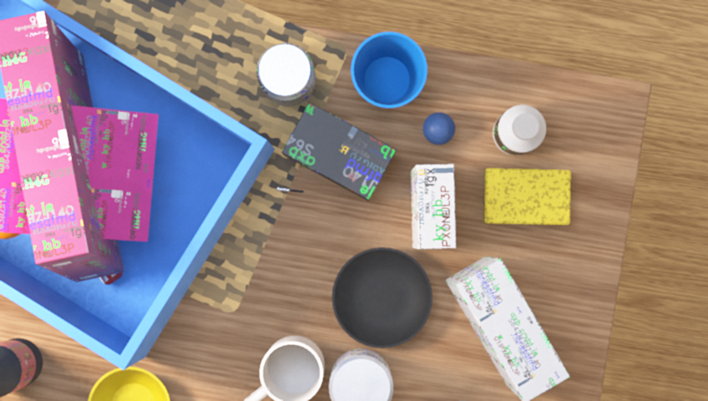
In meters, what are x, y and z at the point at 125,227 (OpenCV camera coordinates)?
(-0.257, 0.031, 1.674)

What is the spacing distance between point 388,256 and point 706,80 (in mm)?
1058

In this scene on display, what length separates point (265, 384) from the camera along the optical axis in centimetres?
172.9

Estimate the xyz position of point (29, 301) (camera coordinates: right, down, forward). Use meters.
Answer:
(-0.359, 0.112, 1.649)

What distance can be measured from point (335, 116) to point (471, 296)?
0.931 ft

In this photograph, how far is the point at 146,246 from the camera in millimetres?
1817

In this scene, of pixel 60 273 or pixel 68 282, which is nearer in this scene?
pixel 60 273

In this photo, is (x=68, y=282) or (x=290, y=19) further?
(x=290, y=19)

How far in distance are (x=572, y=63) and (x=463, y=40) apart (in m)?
0.197

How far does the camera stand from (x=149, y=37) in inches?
71.91

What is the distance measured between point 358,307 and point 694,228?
101.8 centimetres

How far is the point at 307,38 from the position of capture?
1826mm

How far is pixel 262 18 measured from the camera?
5.994ft

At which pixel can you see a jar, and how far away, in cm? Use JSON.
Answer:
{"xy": [286, 74], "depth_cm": 172.1}

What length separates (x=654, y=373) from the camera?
8.627 feet

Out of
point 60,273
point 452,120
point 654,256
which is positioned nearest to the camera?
point 60,273

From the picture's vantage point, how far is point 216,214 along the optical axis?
1651 millimetres

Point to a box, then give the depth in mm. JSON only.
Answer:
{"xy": [508, 327], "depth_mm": 1625}

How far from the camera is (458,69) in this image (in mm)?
1826
